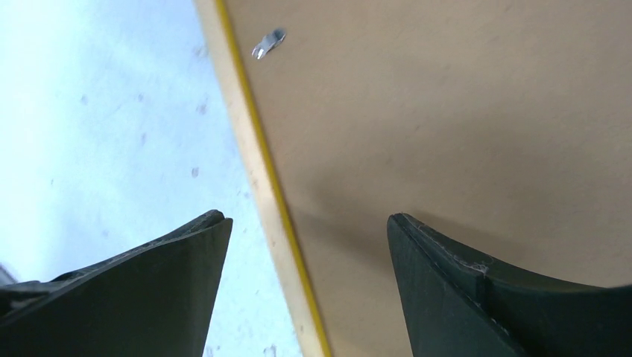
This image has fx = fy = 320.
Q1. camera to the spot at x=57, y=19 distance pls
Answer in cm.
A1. 28.3 cm

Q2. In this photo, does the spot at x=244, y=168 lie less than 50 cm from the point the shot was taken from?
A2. yes

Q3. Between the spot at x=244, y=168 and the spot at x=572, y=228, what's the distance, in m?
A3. 0.182 m

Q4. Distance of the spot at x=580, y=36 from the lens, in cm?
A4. 13.2 cm

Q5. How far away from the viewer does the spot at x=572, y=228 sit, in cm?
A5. 14.2 cm

